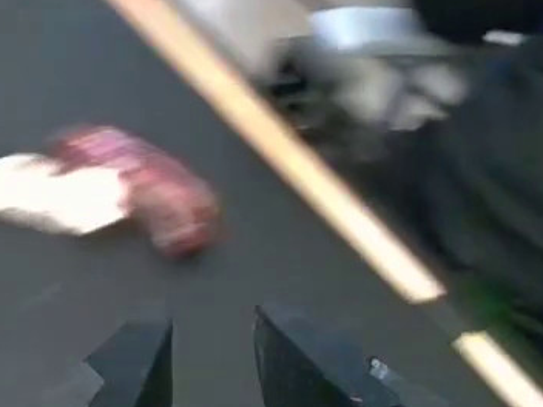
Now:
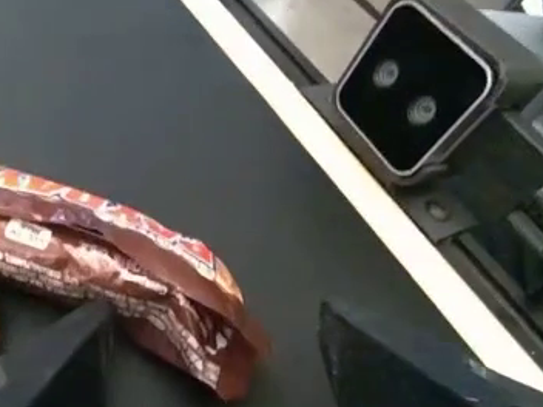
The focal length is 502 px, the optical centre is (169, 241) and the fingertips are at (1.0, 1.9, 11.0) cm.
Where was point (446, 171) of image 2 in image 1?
[337, 132]
